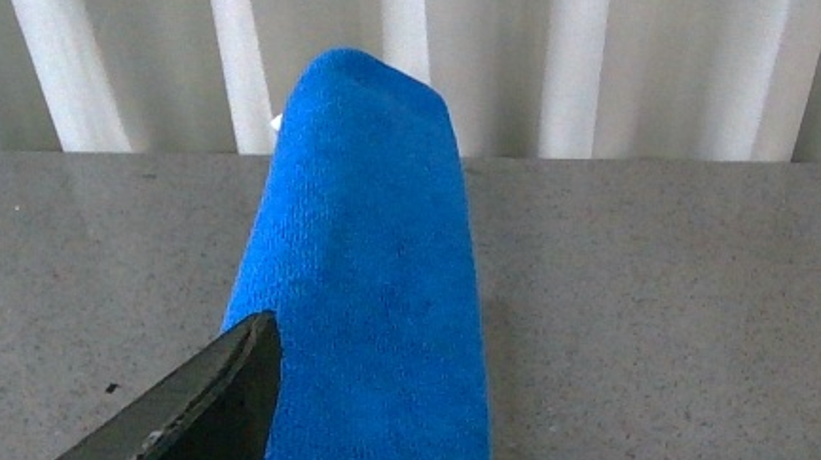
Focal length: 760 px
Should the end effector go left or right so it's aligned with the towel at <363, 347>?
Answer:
left
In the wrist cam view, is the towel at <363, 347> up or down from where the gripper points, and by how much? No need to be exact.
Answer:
down 104 millimetres
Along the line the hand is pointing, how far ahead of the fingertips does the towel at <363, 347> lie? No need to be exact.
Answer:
115 millimetres
